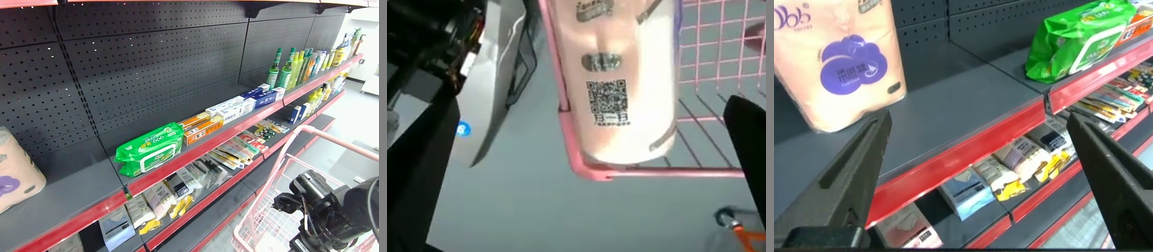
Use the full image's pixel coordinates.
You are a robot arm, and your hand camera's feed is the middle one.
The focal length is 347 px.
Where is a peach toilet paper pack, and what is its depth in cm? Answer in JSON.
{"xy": [611, 36], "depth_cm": 21.2}
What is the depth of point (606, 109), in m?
0.245
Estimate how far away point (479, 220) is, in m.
1.390
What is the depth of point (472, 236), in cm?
146.8
